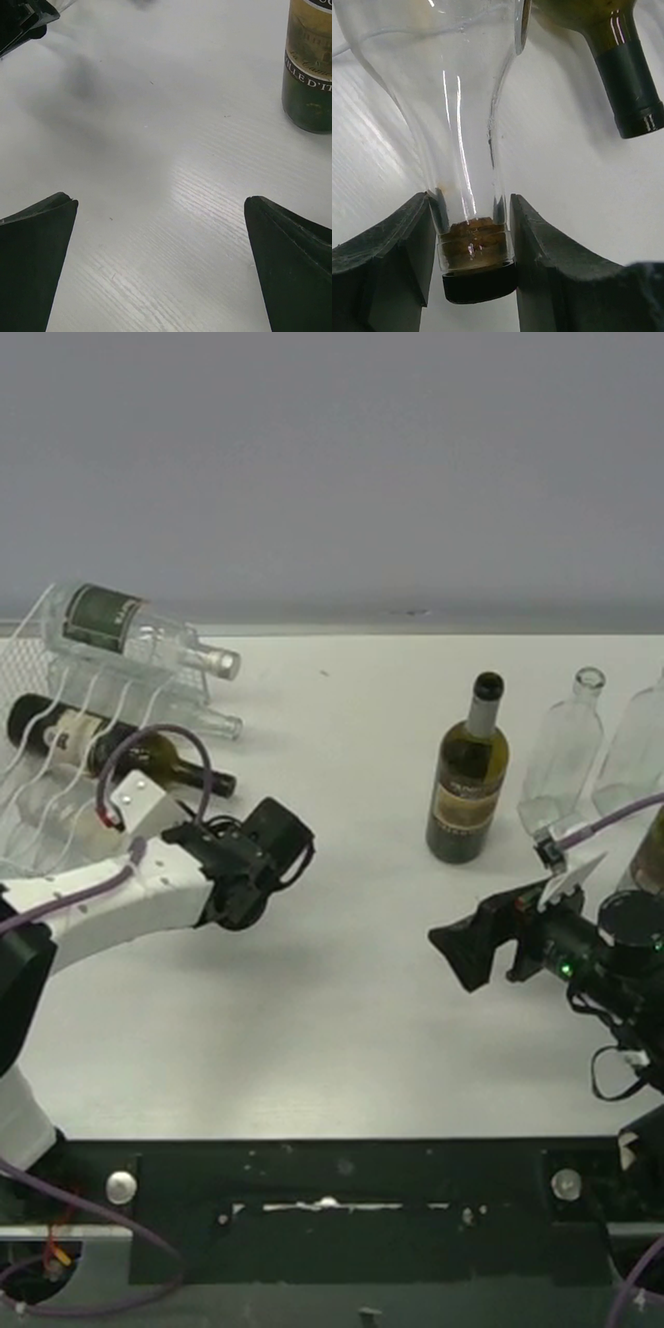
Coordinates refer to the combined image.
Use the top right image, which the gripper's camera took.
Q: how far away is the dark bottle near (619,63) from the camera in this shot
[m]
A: 0.213 m
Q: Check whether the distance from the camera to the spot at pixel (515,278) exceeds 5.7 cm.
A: yep
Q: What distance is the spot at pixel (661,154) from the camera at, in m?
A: 0.266 m
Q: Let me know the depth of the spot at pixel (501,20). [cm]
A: 16.8 cm
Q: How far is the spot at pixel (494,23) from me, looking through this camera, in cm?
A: 16.6 cm
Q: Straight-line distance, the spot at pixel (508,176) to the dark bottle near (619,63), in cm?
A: 10.3 cm
